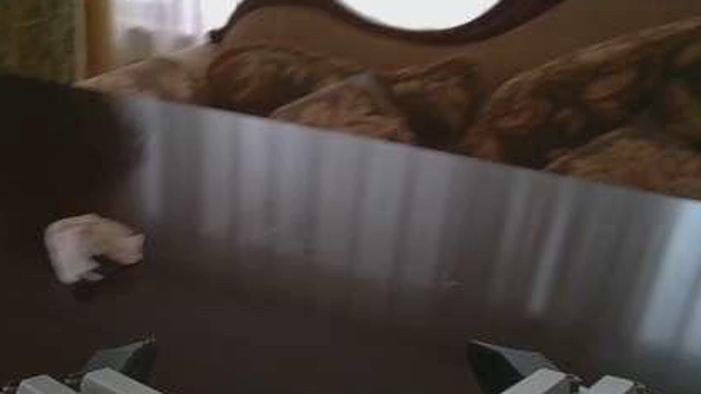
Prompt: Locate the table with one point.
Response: (458, 250)

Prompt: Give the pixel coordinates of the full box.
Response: I'd need a view that shows the full box, and this one doesn't.

